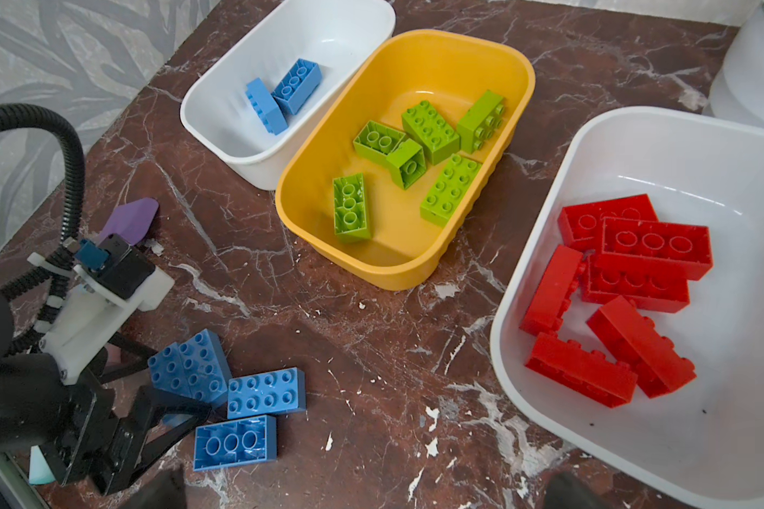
[request] Gripper needs to face the yellow container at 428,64. What's the shift across and up/down, in cm?
[reply] Right 8.0 cm / up 10.2 cm.
[request] left/right distance from the fingertips to the red lego at 638,347
(in cm)
[reply] Right 19.2 cm.
[request] need to line the fingers up with the blue lego at 233,442, which way, left or right?
[reply] Left.
[request] How far is the blue lego at 233,442 in front of your fingers, counting only the direction they point, in cm?
[reply] ~15.4 cm.
